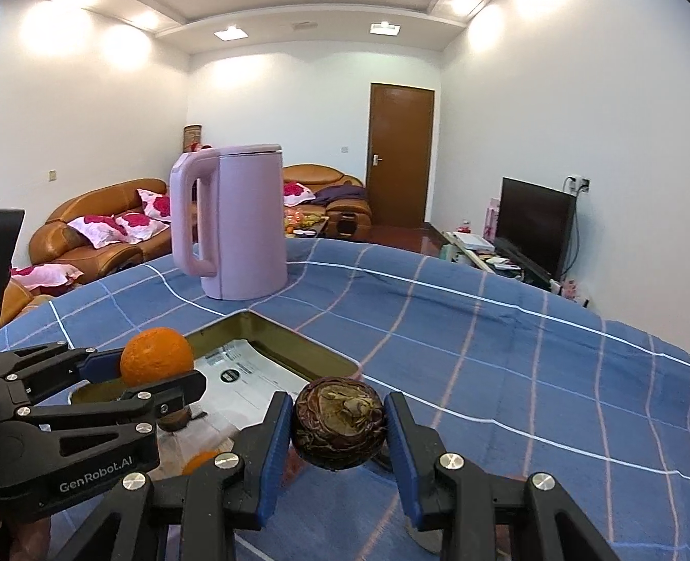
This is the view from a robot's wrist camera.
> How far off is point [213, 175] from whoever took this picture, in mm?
That's 361 mm.
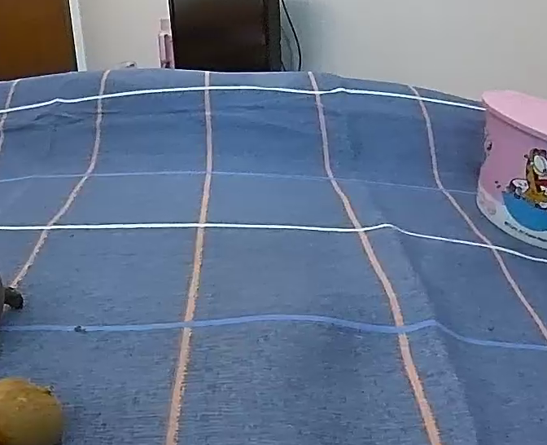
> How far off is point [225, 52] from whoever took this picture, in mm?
That's 1813 mm.
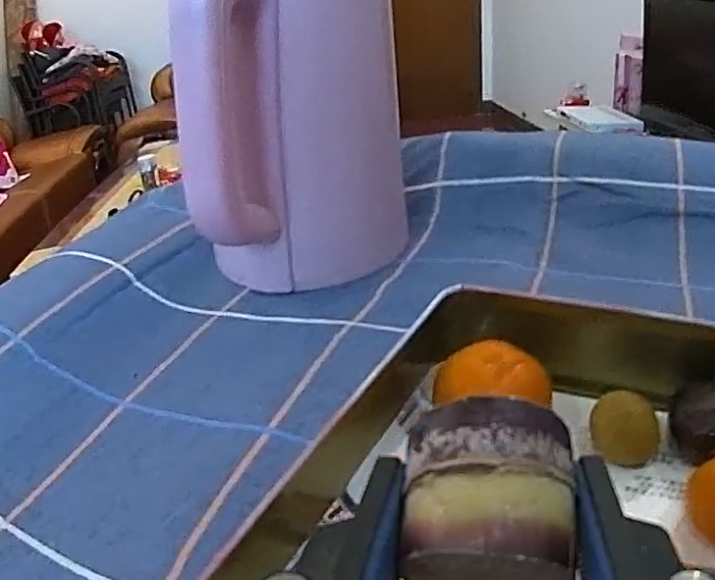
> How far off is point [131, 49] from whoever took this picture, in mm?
That's 3817 mm.
